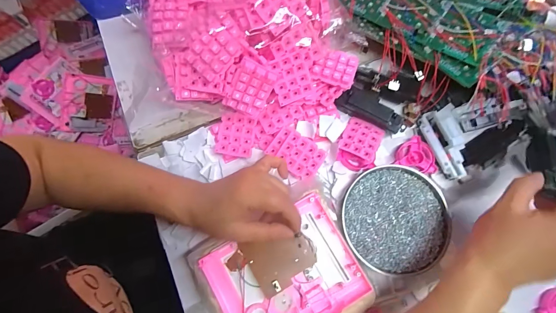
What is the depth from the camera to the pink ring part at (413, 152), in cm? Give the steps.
Opposite edges: (394, 157), (434, 157)
True span across the view: about 5.6 cm
Span in pixels = 434 - 394 = 40 px
Focal length: about 290 px
Distance from the camera = focal length * true span / span in pixels = 290 * 5.6 / 40 = 40.6 cm
